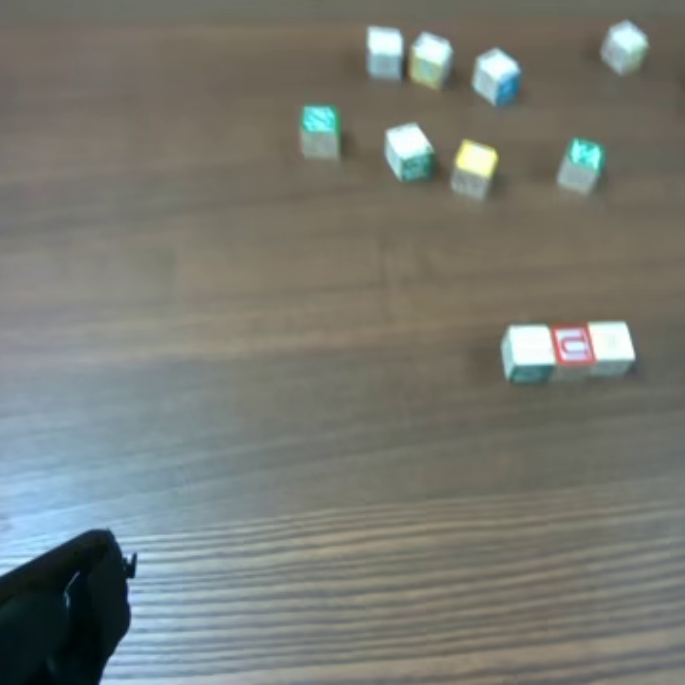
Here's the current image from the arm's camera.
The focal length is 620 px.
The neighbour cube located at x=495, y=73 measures 4.7 cm across.
